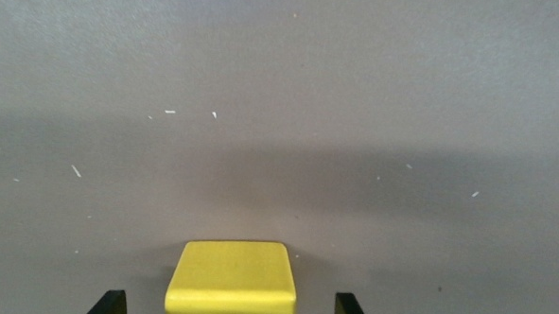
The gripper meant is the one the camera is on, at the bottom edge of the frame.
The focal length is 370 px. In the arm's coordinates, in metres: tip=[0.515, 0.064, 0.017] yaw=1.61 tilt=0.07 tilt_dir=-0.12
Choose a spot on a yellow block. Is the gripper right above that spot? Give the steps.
Yellow block: pixel (232, 293)
Going straight down, the gripper lands at: (234, 303)
Offset right in the picture: about 0.001 m
Offset up in the picture: about 0.017 m
Picture right, in the arm's axes = (cos(yaw), sin(yaw)) = (cos(1.61), sin(1.61)) = (-0.039, 0.999)
Picture up, in the arm's axes = (-sin(yaw), cos(yaw)) = (-0.999, -0.039)
Move = offset right * picture right + offset up * picture up = 0.001 * (-0.039, 0.999) + 0.017 * (-0.999, -0.039) = (-0.017, 0.000) m
Goal = tip + move = (0.515, 0.064) + (-0.017, 0.000) = (0.498, 0.064) m
Length of the move = sqrt((-0.017)^2 + 0.000^2) = 0.017 m
Lined up (within 0.02 m)? 0.017 < 0.02, so yes
